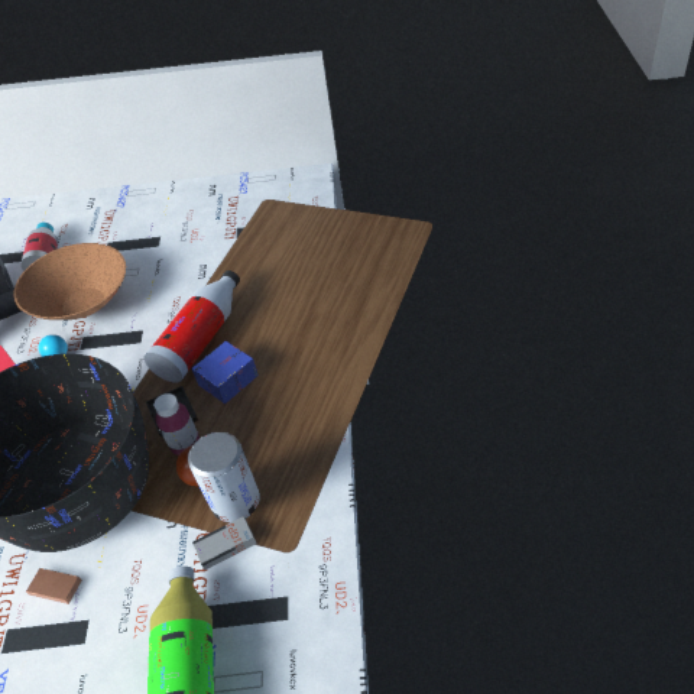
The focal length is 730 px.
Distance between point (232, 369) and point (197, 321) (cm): 10.8
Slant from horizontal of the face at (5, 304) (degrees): 90
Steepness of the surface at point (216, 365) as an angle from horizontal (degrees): 0
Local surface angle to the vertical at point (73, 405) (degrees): 13
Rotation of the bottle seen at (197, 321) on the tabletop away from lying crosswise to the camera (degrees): 66
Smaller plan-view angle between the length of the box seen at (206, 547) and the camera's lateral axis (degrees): 27
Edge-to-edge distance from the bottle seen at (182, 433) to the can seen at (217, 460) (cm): 8.1
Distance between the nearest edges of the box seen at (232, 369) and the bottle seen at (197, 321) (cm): 1.6
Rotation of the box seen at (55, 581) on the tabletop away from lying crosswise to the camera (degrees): 16
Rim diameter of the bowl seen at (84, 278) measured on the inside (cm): 17.9
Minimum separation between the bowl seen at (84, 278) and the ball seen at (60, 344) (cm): 2.3
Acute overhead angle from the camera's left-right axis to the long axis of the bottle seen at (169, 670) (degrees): 82
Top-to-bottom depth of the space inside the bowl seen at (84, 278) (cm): 5.6
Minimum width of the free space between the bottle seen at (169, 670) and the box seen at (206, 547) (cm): 1.6
